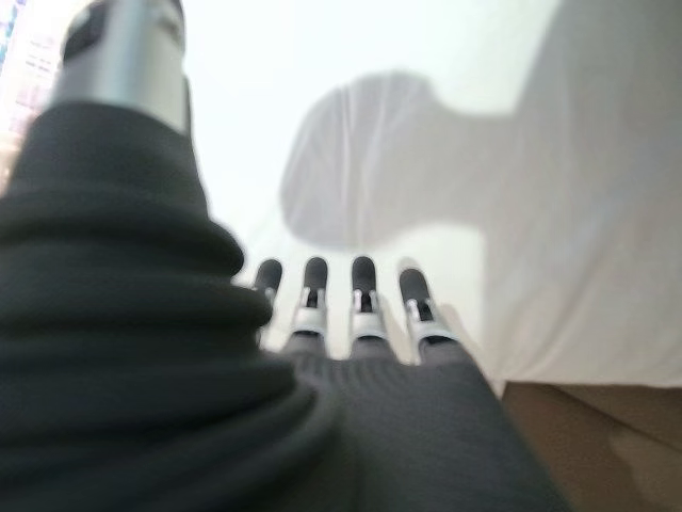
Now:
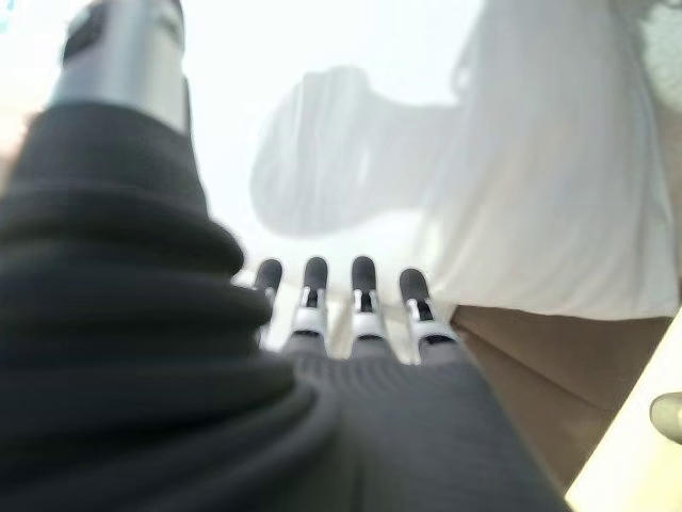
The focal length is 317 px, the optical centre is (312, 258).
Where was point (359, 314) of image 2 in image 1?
on the gripper
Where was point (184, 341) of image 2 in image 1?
on the gripper
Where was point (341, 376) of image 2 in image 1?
on the gripper
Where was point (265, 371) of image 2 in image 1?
on the gripper
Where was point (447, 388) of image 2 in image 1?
on the gripper
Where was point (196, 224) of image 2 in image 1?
on the gripper
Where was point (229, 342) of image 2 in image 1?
on the gripper
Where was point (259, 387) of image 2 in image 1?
on the gripper
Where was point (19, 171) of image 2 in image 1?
on the gripper
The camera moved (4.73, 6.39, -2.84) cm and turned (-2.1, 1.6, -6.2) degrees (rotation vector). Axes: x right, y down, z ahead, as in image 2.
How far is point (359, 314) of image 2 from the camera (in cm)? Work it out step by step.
Match in image 1: it moves with the camera, so can't triangulate
Estimated depth ≈ 13.1 cm
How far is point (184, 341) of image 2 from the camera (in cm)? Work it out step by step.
Match in image 1: it moves with the camera, so can't triangulate
Estimated depth ≈ 5.5 cm
